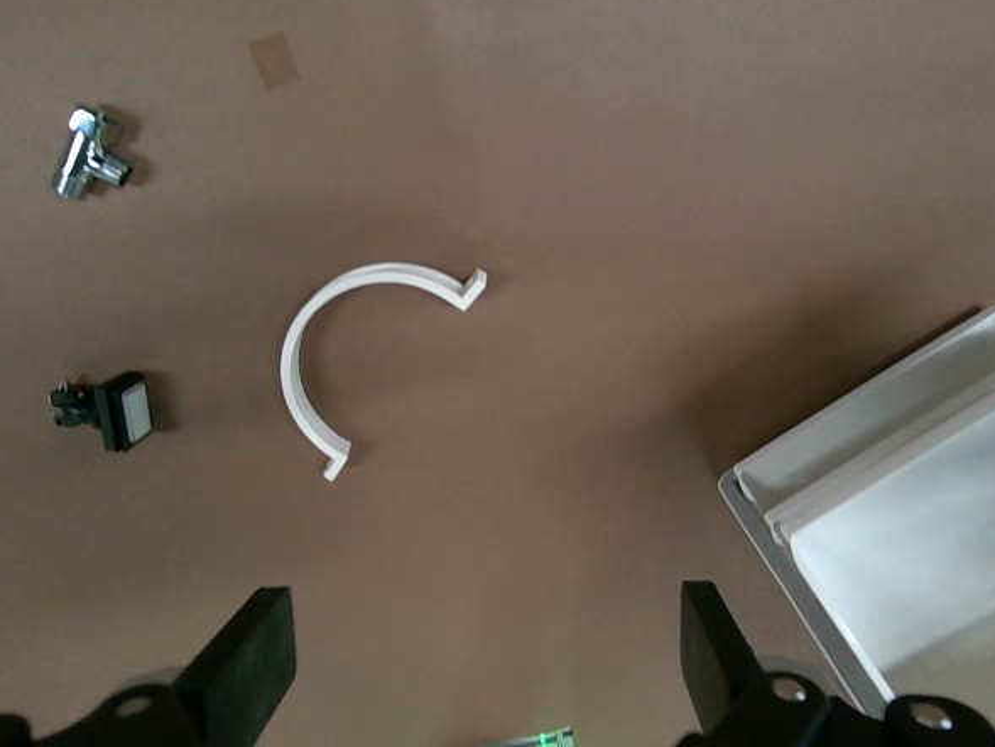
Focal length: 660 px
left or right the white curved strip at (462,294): left
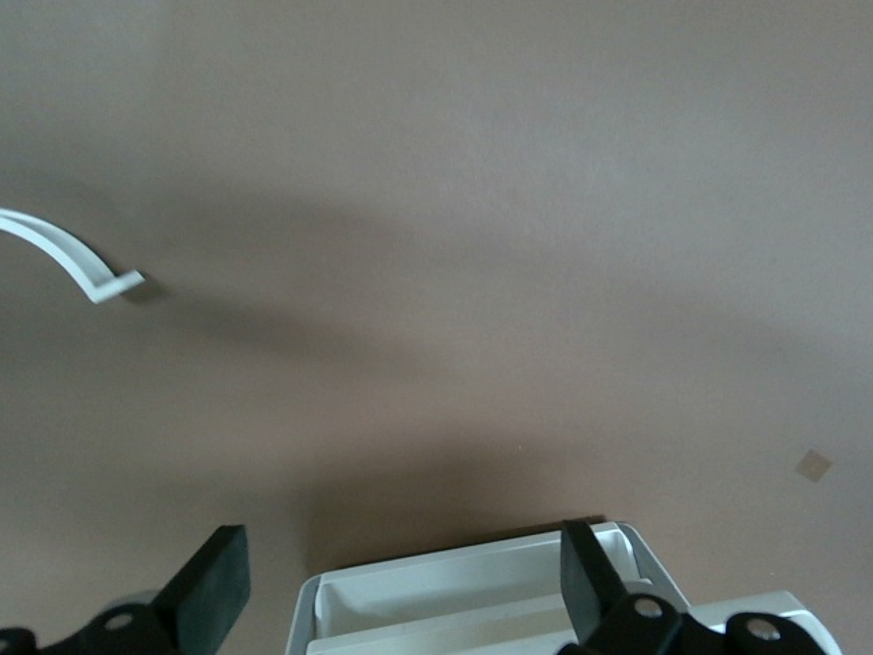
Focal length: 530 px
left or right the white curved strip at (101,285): left
